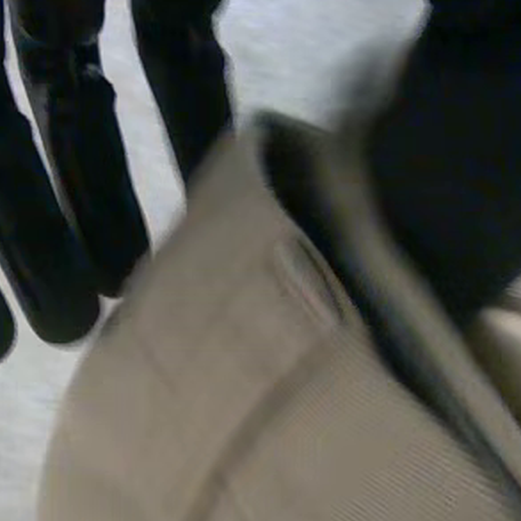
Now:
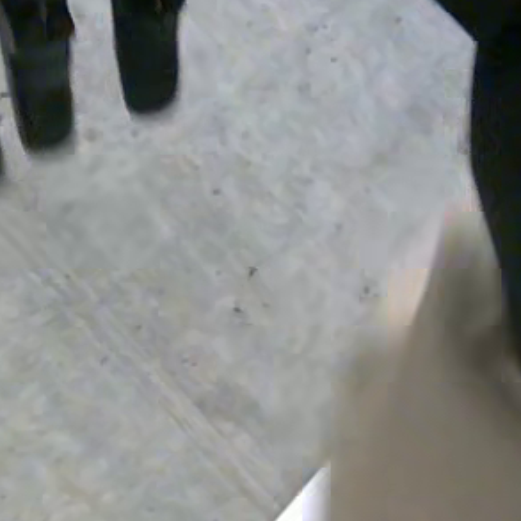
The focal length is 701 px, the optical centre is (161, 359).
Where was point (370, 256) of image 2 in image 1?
[70, 370]
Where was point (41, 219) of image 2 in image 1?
out of view
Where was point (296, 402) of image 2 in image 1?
out of view
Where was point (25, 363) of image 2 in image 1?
out of view
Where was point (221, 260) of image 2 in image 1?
out of view
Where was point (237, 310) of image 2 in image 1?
out of view
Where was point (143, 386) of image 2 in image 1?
out of view
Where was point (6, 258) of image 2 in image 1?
out of view
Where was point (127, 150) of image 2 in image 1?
out of view
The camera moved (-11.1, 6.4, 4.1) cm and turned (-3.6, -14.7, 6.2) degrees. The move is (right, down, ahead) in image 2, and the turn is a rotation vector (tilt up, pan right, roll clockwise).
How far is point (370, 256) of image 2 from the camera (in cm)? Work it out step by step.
In image 1: (70, 370)
Lens distortion: small
Corrected for the turn = (70, 370) rotated by (3.6, 14.7, -6.2) degrees = (250, 326)
Shift in x = 250 − 370 = -120 px
Pixels from centre = 250 − 161 = 89 px
Depth = (focal length × move right − pixels from centre × move ahead) / shift = (701 × (-11.1) − 89 × 4.1) / (-120) = (-7781.1 − 364.9) / (-120) = -8146 / (-120) = 67.9 cm
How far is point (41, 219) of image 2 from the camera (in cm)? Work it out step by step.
In image 1: out of view, so can't triangulate
Depth ≈ 58.6 cm
